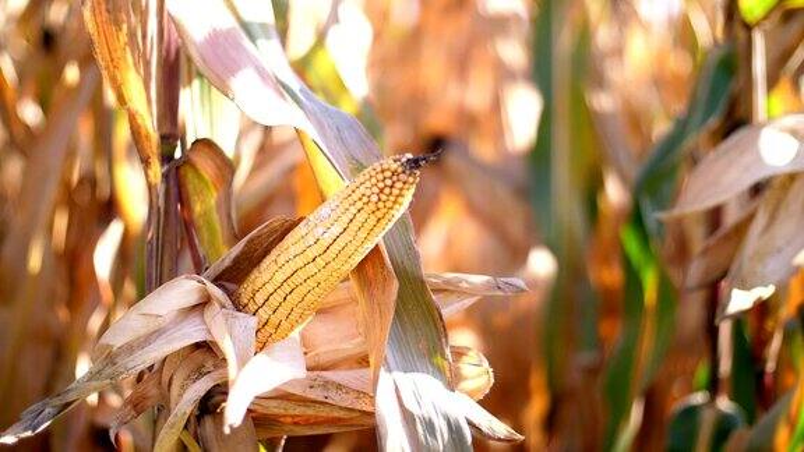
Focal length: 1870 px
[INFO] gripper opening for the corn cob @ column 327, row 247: 0.043 meters.
